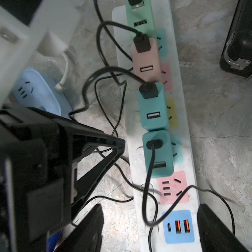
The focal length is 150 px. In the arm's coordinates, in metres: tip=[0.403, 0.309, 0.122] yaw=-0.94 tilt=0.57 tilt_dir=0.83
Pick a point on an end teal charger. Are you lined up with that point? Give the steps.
End teal charger: pixel (163, 149)
Spot straight below the gripper: (157, 182)
Gap right in the picture ≈ 0.009 m
Gap up in the picture ≈ 0.037 m
Picture right, in the arm's axes = (cos(yaw), sin(yaw)) = (cos(-0.94), sin(-0.94)) = (0.590, -0.808)
Picture up, in the arm's axes = (-sin(yaw), cos(yaw)) = (0.808, 0.590)
Move = gap right × picture right + gap up × picture up = 0.009 × (0.590, -0.808) + 0.037 × (0.808, 0.590) = (0.035, 0.015) m
New position = tip + move = (0.403, 0.309) + (0.035, 0.015) = (0.438, 0.324) m
Distance to move = √(0.035² + 0.015²) = 0.038 m
Lined up (within 0.02 m)? 0.038 ≥ 0.02, so no
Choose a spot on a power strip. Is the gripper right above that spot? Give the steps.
Power strip: pixel (184, 166)
Spot straight below the gripper: (157, 182)
Gap right in the picture ≈ 0.032 m
Gap up in the picture ≈ 0.017 m
Picture right, in the arm's axes = (cos(yaw), sin(yaw)) = (cos(-0.94), sin(-0.94)) = (0.590, -0.808)
Picture up, in the arm's axes = (-sin(yaw), cos(yaw)) = (0.808, 0.590)
Move = gap right × picture right + gap up × picture up = 0.032 × (0.590, -0.808) + 0.017 × (0.808, 0.590) = (0.033, -0.016) m
New position = tip + move = (0.403, 0.309) + (0.033, -0.016) = (0.436, 0.293) m
Distance to move = √(0.033² + (-0.016)²) = 0.037 m
Lined up (within 0.02 m)? 0.037 ≥ 0.02, so no
